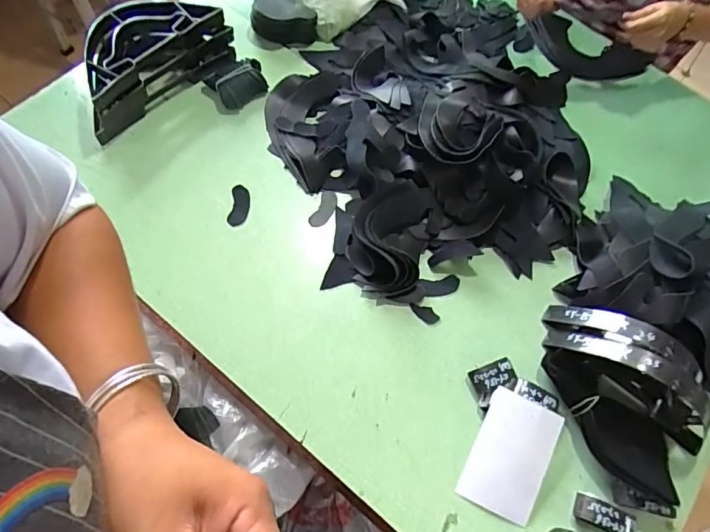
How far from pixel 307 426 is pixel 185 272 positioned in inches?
11.37

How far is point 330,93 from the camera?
828 millimetres

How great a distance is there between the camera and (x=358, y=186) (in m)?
0.781

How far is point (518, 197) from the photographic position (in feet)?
2.649

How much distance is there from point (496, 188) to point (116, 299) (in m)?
0.654

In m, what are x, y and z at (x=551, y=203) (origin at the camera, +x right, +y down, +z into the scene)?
(0.334, -0.108, 0.823)

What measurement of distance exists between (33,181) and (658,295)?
76.5 centimetres

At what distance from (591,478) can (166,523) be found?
0.648 metres

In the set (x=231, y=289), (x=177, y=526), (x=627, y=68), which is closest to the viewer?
(x=177, y=526)

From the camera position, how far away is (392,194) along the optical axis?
2.499ft

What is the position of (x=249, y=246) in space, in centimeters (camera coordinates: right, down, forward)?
(-16.9, -3.1, 73.7)

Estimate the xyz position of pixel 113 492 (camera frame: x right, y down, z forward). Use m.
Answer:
(-0.109, 0.102, 0.206)

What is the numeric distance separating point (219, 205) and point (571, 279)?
57.8 cm

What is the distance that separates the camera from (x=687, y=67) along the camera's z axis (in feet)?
7.443

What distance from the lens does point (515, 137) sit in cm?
80.3

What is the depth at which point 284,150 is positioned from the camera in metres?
0.793

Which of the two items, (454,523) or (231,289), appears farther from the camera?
(231,289)

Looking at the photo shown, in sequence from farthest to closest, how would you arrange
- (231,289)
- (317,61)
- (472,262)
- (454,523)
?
(317,61)
(472,262)
(231,289)
(454,523)

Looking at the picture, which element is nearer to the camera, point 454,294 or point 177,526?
point 177,526

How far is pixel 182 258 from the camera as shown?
27.60 inches

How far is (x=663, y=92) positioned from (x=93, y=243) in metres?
1.087

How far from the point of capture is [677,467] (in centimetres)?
70.2

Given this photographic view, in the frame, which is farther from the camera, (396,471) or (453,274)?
(453,274)
